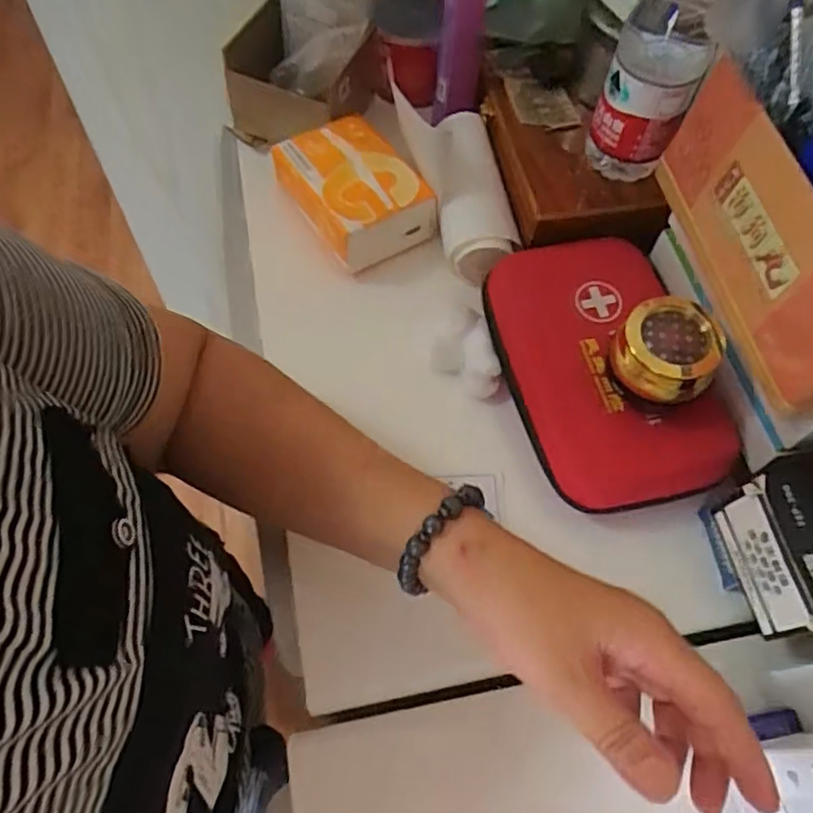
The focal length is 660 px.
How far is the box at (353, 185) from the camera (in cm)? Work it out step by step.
Edge pixels: (312, 129), (402, 253)
Physical size ≈ 12.9 cm
Apparent size = √((402 - 312)² + (253 - 129)²) = 153 px
Depth = focal length × physical size / apparent size = 660 × 12.9 / 153 = 55.6 cm
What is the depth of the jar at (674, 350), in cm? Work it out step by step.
Edge pixels: (609, 347), (725, 347)
Physical size ≈ 7.4 cm
Apparent size = 725 - 609 = 116 px
Depth = focal length × physical size / apparent size = 660 × 7.4 / 116 = 42.1 cm
